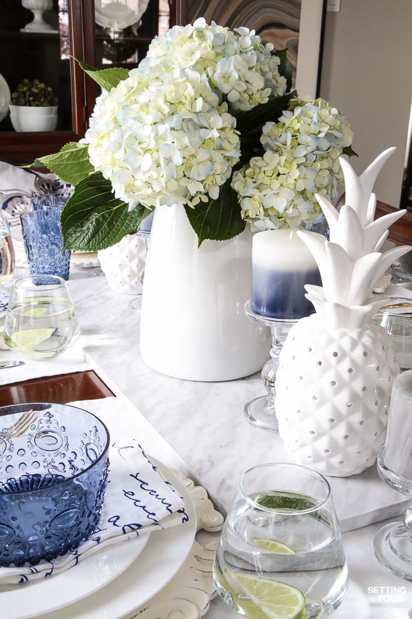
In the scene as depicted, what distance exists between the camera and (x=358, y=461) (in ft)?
2.07

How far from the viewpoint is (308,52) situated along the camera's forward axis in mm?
3531

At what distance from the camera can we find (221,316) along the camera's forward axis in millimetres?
829

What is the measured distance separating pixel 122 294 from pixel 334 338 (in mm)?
652

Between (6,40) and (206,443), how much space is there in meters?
2.48

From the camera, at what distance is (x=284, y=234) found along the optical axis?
2.32ft

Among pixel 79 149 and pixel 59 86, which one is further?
pixel 59 86

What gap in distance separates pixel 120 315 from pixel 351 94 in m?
3.16

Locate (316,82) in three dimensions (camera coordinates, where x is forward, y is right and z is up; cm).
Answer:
(365, 65, 133)

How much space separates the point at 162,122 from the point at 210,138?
56 mm

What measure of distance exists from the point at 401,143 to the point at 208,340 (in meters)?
3.62

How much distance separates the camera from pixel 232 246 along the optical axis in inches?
32.0

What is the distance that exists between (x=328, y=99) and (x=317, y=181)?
3.30 m

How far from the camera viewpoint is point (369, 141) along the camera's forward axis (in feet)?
12.9

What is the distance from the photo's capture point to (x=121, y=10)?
2.74 m

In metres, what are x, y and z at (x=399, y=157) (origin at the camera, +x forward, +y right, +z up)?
(4.05, 1.26, 0.99)

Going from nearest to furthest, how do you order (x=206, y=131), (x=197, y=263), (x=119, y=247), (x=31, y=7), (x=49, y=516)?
(x=49, y=516)
(x=206, y=131)
(x=197, y=263)
(x=119, y=247)
(x=31, y=7)

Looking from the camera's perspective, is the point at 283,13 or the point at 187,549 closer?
the point at 187,549

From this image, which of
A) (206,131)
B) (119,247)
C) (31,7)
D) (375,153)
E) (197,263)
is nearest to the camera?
(206,131)

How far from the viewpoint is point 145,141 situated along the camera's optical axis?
2.25ft

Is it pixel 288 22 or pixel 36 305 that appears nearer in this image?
pixel 36 305

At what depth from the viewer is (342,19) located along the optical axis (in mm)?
3596

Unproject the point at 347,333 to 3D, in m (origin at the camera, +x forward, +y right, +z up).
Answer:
(0.61, 0.14, -0.02)
